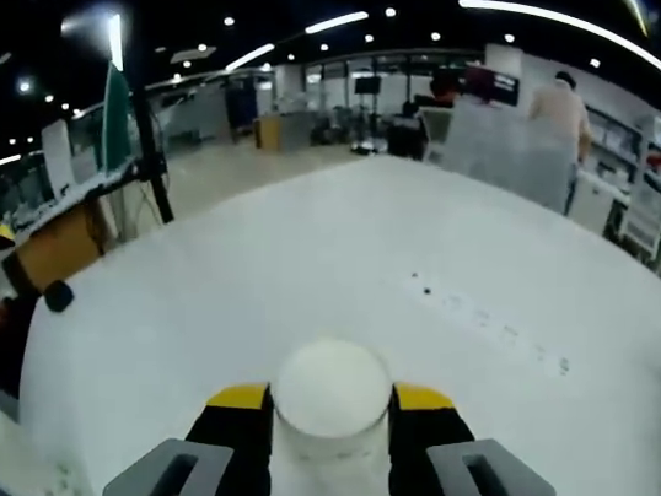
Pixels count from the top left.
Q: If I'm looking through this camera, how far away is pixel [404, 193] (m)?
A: 0.589m
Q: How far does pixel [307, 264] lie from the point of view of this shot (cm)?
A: 35.3cm
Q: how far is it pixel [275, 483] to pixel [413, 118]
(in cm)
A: 477.9cm
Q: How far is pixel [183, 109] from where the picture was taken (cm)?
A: 453.4cm
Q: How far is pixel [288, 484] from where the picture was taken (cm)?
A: 12.5cm
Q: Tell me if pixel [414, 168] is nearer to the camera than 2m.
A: yes
